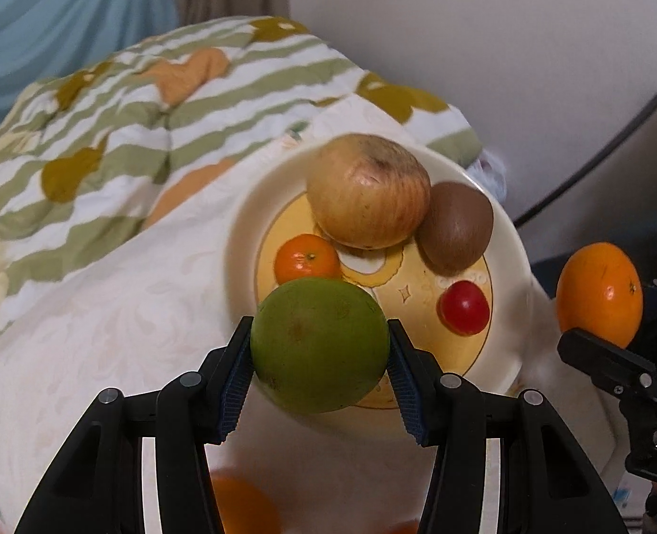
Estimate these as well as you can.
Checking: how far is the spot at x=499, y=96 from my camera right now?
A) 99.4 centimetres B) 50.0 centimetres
B
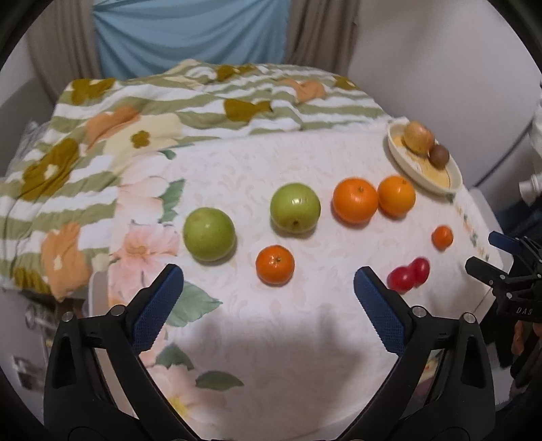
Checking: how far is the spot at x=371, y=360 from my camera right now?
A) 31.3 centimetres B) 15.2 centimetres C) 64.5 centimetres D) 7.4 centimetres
B
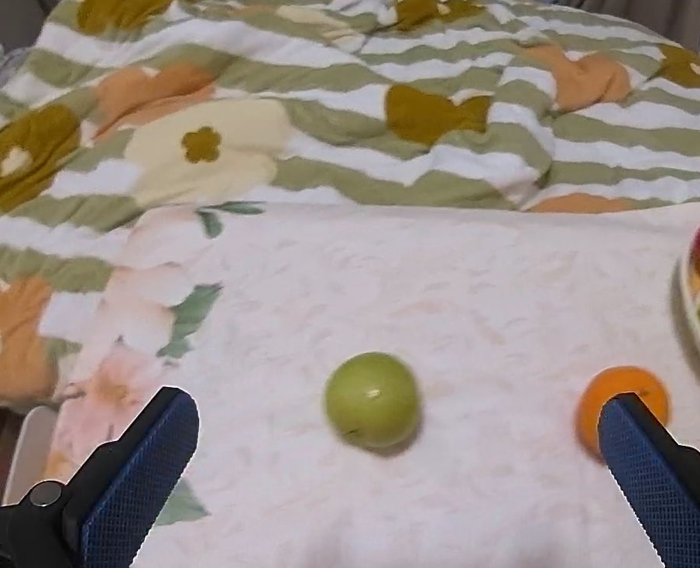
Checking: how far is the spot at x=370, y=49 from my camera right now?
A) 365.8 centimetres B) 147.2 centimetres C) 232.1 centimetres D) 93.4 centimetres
D
